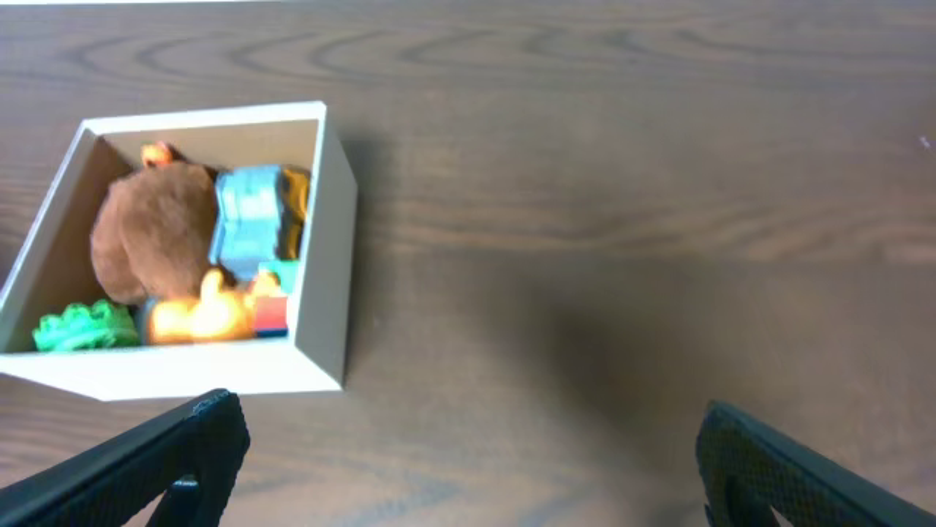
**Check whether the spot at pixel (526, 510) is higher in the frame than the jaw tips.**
no

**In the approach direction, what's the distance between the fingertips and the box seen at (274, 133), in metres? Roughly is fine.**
0.29

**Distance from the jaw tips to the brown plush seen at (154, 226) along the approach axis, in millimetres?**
225

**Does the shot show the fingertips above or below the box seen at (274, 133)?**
below

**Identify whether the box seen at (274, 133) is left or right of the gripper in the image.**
left

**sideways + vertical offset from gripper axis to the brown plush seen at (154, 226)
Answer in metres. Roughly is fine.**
0.21 left; 0.04 down

